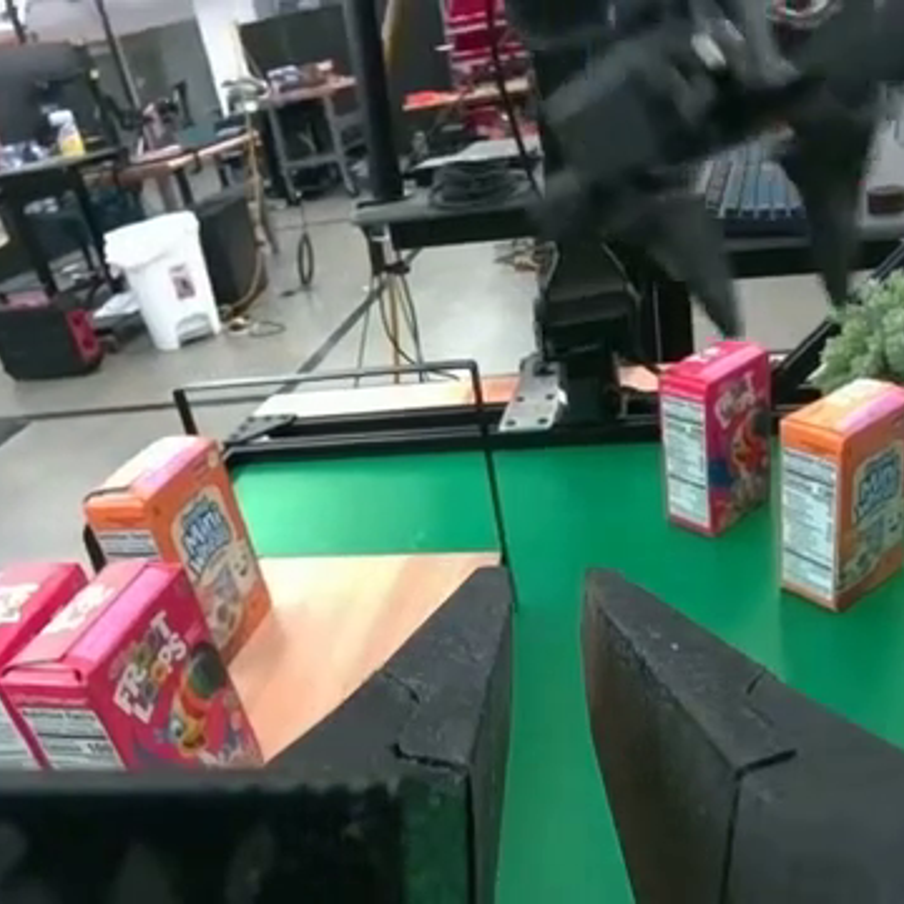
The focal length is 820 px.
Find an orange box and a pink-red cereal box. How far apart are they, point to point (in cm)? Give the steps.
Orange box: at (847, 435), depth ~ 44.5 cm
Pink-red cereal box: at (116, 681), depth ~ 31.2 cm
Offset across the image ~ 35.7 cm
Depth offset = 44.5 - 31.2 = 13.3 cm
Straight-line distance = sqrt(offset across the image**2 + depth offset**2) = sqrt(35.7**2 + 13.3**2) = 38.1 cm
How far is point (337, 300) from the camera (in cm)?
456.2
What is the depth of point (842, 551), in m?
0.476
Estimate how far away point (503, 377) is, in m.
0.888
